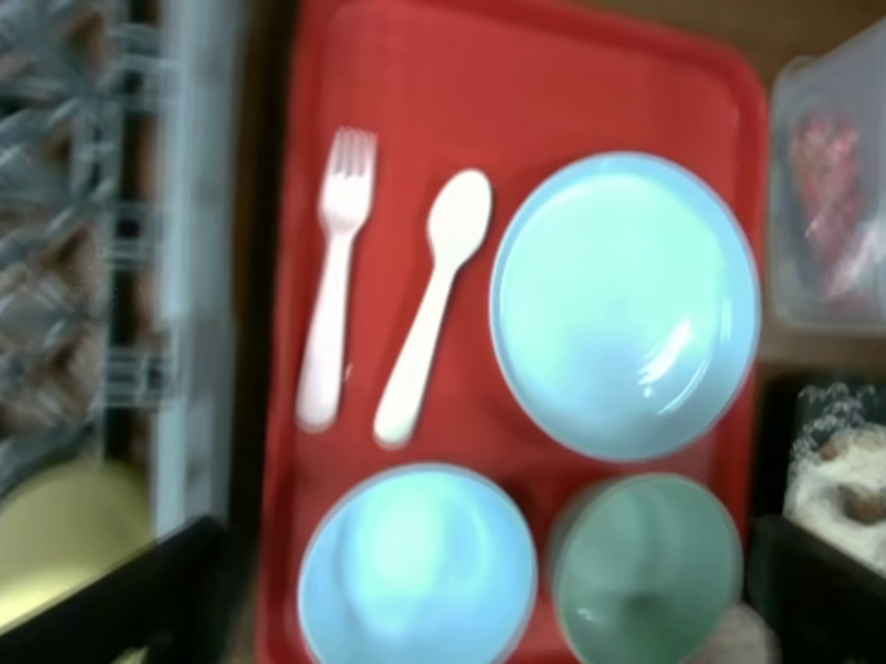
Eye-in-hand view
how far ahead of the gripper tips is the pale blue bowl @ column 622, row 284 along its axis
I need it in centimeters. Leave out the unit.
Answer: 28.3
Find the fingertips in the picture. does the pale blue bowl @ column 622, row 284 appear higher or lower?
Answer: higher
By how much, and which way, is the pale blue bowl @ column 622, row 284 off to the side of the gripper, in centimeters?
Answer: right: 7.8
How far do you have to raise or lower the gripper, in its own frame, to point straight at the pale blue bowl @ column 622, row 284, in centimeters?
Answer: down: 6.7
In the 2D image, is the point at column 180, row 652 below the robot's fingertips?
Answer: yes
